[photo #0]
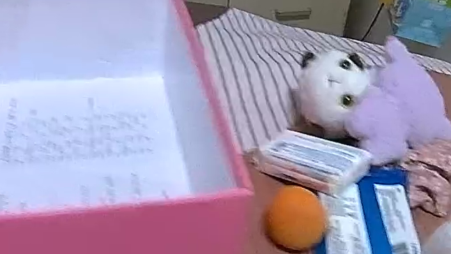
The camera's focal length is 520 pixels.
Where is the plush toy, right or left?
right
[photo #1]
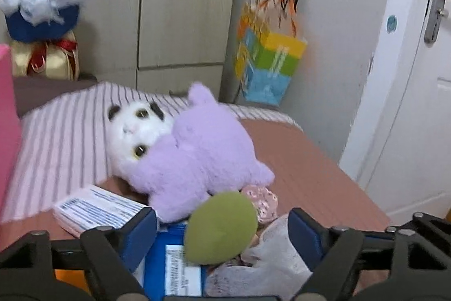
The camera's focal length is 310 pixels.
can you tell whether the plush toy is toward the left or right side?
left
